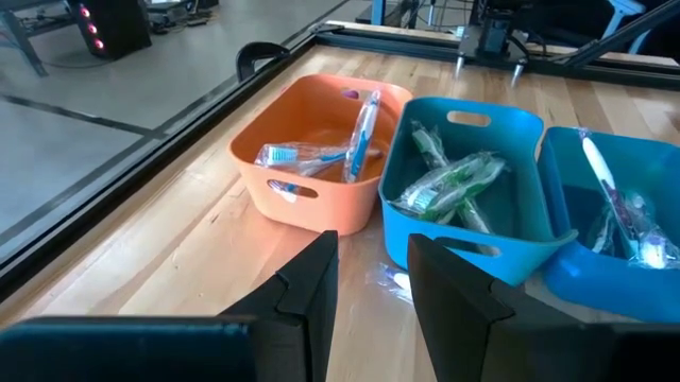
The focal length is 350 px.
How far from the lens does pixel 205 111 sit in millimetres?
491

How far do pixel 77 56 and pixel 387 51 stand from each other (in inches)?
150.48

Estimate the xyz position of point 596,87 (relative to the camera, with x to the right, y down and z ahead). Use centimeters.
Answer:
(46.1, -19.2, 61.6)

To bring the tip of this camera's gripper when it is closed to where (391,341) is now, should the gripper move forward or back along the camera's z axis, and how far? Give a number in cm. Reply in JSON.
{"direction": "forward", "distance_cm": 15.2}

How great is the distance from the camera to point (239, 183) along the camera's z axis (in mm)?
403

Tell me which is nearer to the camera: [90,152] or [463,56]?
[463,56]

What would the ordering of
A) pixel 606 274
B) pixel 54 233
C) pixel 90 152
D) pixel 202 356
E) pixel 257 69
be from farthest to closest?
pixel 90 152
pixel 257 69
pixel 54 233
pixel 606 274
pixel 202 356

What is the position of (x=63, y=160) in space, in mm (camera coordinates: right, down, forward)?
(-1670, -197, 2035)

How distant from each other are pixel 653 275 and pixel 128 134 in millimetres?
2643

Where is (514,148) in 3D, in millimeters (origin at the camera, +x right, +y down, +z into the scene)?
(195, -52, 387)

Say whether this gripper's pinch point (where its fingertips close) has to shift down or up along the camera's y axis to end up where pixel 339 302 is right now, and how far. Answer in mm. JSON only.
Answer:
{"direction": "down", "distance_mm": 72}

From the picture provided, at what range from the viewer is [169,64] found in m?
3.18

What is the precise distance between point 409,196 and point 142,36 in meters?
4.09

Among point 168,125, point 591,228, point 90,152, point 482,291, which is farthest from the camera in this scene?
point 168,125

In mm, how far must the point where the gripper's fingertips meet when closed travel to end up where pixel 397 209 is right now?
159

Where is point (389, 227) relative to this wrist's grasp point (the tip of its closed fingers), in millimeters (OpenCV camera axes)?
(28, 9, 170)

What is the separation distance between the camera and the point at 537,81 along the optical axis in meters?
0.63

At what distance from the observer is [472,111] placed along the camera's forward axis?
0.39 metres

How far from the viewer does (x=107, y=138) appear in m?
2.23

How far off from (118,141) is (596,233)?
8.348 feet

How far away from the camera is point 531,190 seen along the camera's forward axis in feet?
1.09

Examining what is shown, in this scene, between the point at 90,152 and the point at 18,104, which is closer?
the point at 90,152

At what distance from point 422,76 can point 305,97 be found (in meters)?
0.29

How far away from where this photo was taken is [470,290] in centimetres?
6.8

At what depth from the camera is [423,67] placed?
26.58 inches

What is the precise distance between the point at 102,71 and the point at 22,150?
125.1cm

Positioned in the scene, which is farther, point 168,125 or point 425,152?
point 168,125
